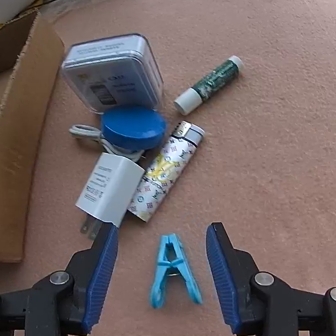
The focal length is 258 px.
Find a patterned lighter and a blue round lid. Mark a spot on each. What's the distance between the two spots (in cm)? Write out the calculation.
Patterned lighter: pixel (166, 172), depth ≈ 18.7 cm
Blue round lid: pixel (133, 123), depth ≈ 19.0 cm
Gap in the image plane ≈ 4.4 cm
Depth gap = 19.0 − 18.7 = 0.3 cm
Distance = √(gap in the image plane² + depth gap²) = √(4.4² + 0.3²) = 4.4 cm
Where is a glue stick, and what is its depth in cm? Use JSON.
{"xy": [208, 84], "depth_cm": 20.3}
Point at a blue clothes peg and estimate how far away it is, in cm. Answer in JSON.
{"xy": [172, 271], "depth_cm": 16.3}
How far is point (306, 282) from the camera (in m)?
0.14
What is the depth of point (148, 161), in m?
0.20
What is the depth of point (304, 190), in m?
0.17
